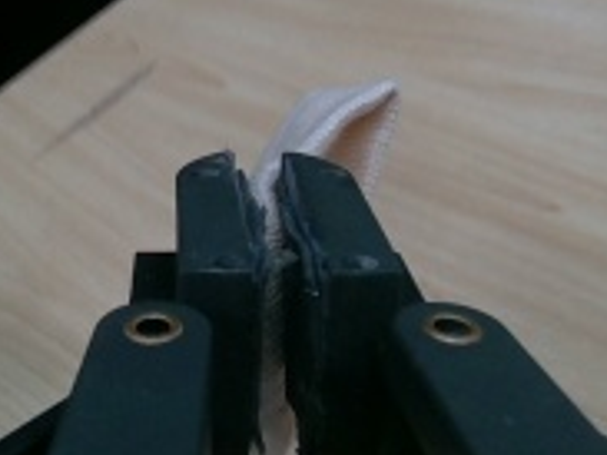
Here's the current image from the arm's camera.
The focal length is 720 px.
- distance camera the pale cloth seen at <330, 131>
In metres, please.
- Maybe 0.134 m.
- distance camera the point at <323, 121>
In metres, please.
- Maybe 0.136 m.
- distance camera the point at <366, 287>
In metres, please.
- Maybe 0.081 m.
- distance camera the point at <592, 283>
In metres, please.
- Maybe 0.274 m.
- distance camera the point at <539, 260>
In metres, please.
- Maybe 0.284 m.
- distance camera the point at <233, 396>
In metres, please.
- Maybe 0.082 m.
